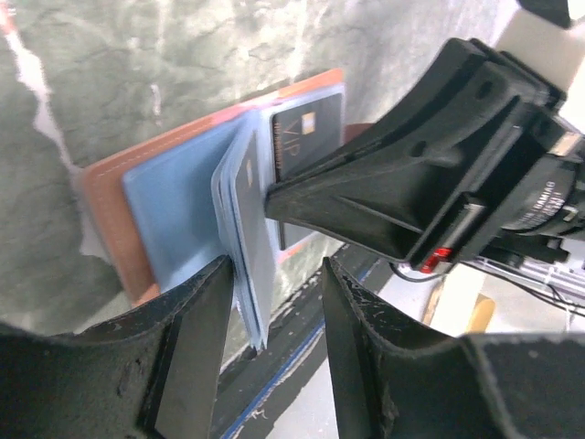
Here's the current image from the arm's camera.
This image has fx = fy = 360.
Measured at the fingertips, my distance to the black credit card seen at (x=307, y=130) is 8.2 cm.
